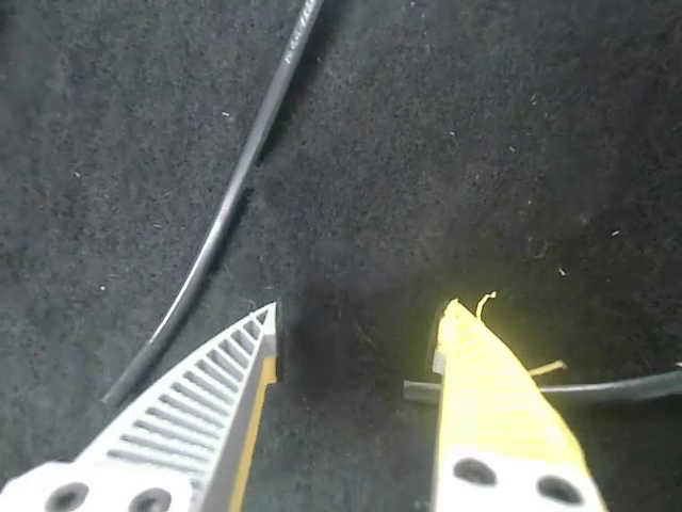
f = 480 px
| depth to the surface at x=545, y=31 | 13.1 centimetres |
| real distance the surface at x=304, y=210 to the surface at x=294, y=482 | 8.0 centimetres |
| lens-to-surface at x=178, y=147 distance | 14.6 centimetres |
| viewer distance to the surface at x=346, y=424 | 14.1 centimetres |
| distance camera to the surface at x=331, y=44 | 13.8 centimetres |
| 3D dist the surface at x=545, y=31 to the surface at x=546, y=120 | 2.4 centimetres |
